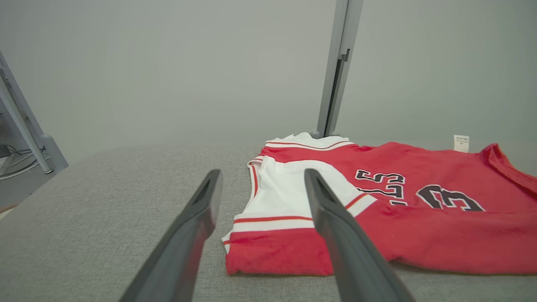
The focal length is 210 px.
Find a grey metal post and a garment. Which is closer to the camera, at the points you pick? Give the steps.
Grey metal post: at (336, 88), depth ≈ 67.1 cm
Garment: at (441, 204), depth ≈ 23.5 cm
Depths: 23.5 < 67.1
Closer to the camera: garment
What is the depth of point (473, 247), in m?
0.18
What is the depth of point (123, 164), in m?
0.33
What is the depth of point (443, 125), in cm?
73.6
